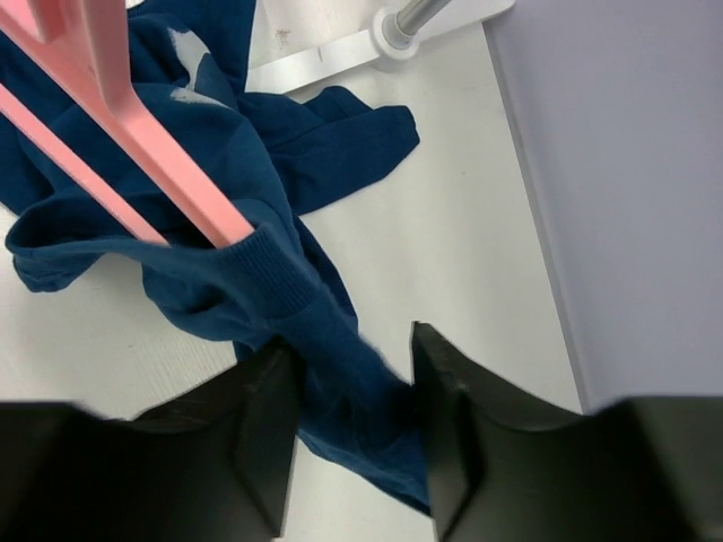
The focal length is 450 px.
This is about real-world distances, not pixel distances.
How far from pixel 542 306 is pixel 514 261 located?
0.256 ft

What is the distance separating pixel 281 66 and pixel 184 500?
1.315 ft

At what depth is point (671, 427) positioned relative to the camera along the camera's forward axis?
0.103 ft

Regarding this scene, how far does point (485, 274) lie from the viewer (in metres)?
0.532

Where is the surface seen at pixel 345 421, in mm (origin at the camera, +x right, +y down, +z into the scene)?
(-4, 46, 133)

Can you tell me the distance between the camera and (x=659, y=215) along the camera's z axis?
472 millimetres

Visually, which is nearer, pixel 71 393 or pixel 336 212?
pixel 71 393

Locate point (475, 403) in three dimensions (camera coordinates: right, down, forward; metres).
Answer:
(0.020, 0.023, 0.076)

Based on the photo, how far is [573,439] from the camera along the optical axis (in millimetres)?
42

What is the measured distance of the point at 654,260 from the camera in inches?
19.44

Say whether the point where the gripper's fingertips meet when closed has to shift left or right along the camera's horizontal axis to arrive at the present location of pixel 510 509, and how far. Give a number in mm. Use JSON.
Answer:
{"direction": "right", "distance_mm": 20}

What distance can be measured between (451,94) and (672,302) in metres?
0.342

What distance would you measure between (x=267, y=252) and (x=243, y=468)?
4.3cm

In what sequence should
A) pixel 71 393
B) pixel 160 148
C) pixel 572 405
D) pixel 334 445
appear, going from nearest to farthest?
pixel 160 148 → pixel 334 445 → pixel 71 393 → pixel 572 405

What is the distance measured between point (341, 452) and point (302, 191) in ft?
0.985

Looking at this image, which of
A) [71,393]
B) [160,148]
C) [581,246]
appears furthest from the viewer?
[581,246]

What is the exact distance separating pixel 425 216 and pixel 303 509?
1.061 feet

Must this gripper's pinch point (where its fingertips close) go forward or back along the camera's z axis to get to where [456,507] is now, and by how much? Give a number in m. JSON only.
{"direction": "back", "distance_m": 0.067}

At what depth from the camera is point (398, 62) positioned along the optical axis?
17.73 inches

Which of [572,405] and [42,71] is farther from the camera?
[572,405]

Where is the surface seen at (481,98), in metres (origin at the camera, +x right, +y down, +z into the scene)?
(0.148, -0.203, 0.528)

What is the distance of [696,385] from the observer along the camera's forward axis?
504 millimetres

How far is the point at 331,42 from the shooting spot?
417 mm

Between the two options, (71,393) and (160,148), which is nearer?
(160,148)

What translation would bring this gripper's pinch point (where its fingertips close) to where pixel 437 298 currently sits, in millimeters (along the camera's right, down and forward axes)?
(90, 12, 350)

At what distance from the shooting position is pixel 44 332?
0.330 m

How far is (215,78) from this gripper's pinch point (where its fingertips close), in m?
0.262
